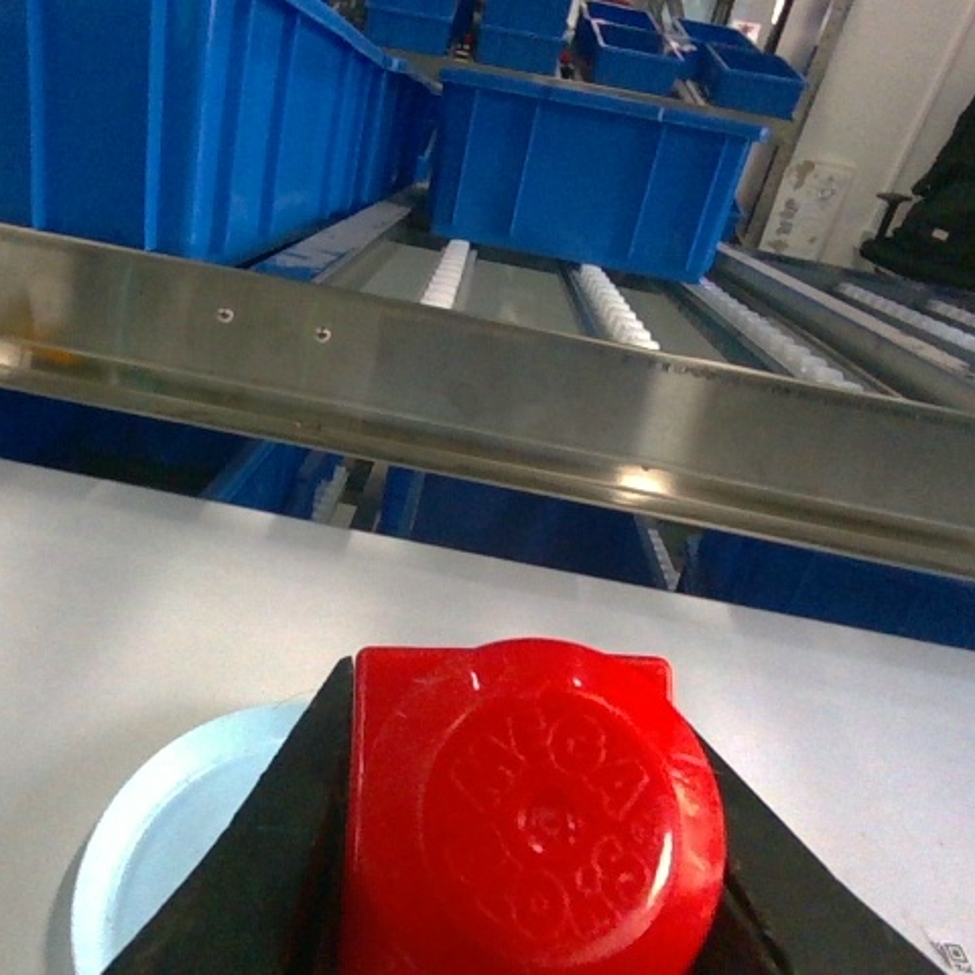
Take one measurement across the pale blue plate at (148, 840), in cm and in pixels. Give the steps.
Actual span ≈ 12.5 cm
Edge pixels: (69, 939), (254, 708)
Apparent span = √((254 - 69)² + (939 - 708)²) = 296 px
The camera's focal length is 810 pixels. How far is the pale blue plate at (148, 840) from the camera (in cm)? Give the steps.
Distance = focal length · actual span / apparent span = 810 · 12.5 / 296 = 34.2 cm
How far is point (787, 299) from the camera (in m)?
0.892
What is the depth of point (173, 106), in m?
0.425
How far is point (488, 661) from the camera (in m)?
0.075
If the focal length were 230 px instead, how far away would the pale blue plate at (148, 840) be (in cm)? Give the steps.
Distance = focal length · actual span / apparent span = 230 · 12.5 / 296 = 9.7 cm
